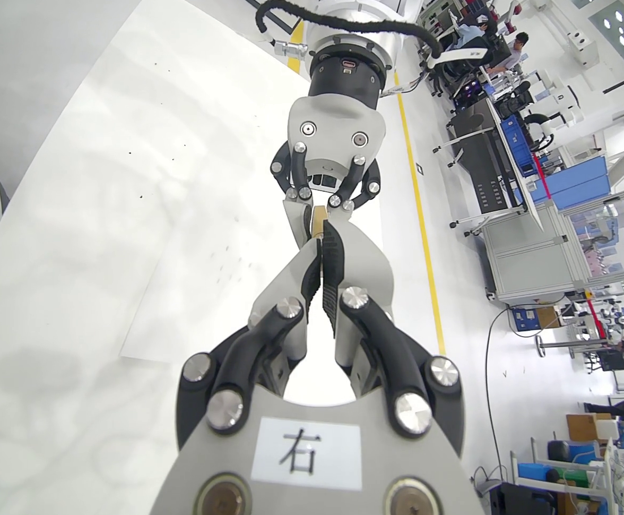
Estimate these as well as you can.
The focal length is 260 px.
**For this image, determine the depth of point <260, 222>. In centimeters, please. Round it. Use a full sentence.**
Looking through the camera, point <260, 222> is about 41 cm away.

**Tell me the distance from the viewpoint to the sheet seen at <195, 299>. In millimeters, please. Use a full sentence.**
Relative to the camera, the sheet seen at <195, 299> sits at a depth of 324 mm.

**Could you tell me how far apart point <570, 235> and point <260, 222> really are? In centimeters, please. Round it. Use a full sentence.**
Taking depth into account, point <570, 235> and point <260, 222> are 308 cm apart.

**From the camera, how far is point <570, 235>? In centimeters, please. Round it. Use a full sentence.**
Relative to the camera, point <570, 235> sits at a depth of 223 cm.

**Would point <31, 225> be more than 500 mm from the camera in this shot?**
No

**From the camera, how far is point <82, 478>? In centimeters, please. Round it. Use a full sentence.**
From where the picture was taken, point <82, 478> is about 22 cm away.

